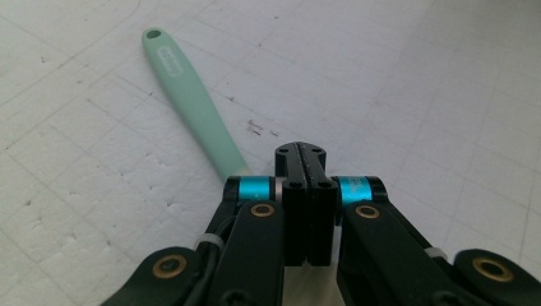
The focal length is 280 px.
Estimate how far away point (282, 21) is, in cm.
17.0
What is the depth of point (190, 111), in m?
0.126
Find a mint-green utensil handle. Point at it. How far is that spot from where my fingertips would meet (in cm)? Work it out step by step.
Where the fingertips would meet: pixel (295, 168), depth ≈ 11.2 cm
Mint-green utensil handle: pixel (181, 82), depth ≈ 13.5 cm
Forward = object depth − fingertip depth = 13.5 − 11.2 = 2.3 cm
Right of the fingertips ≈ -5.4 cm
Down from the fingertips ≈ -4.1 cm
Total distance = √(forward² + right² + down²) = √(2.3² + (-5.4)² + (-4.1)²) = 7.2 cm
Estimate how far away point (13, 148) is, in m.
0.120
